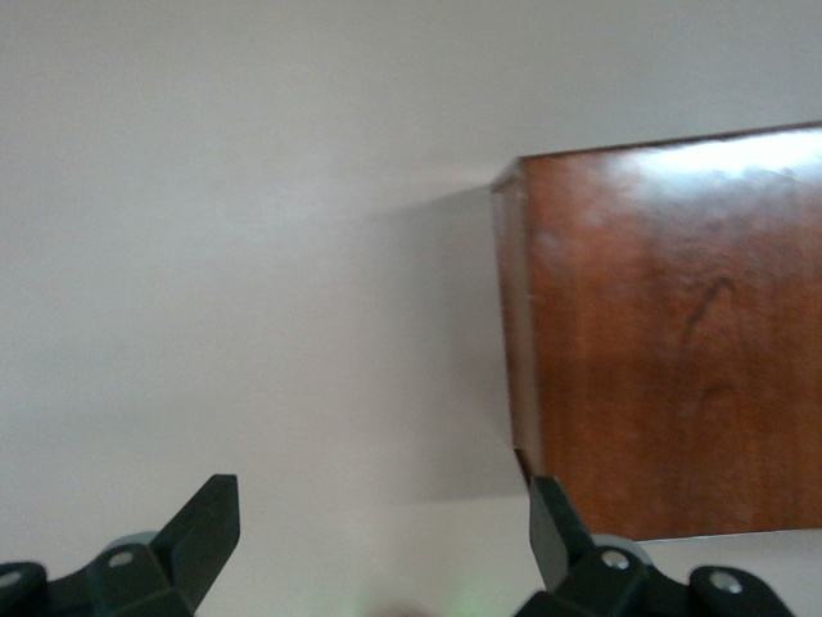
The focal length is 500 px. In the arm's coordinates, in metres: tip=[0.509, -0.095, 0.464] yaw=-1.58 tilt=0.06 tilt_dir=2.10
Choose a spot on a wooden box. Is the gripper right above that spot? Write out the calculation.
Wooden box: at (660, 264)
Spot straight below the gripper: (427, 318)
Error right in the picture ~ 0.196 m
Error up in the picture ~ 0.070 m
Picture right, in the arm's axes = (cos(yaw), sin(yaw)) = (cos(-1.58), sin(-1.58)) = (-0.009, -1.000)
Picture up, in the arm's axes = (-sin(yaw), cos(yaw)) = (1.000, -0.009)
Move = error right * picture right + error up * picture up = 0.196 * (-0.009, -1.000) + 0.070 * (1.000, -0.009) = (0.068, -0.197) m
Goal = tip + move = (0.509, -0.095) + (0.068, -0.197) = (0.577, -0.292) m
Length of the move = sqrt(0.068**2 + (-0.197)**2) = 0.208 m
Lined up (within 0.02 m)? 0.208 >= 0.02, so no
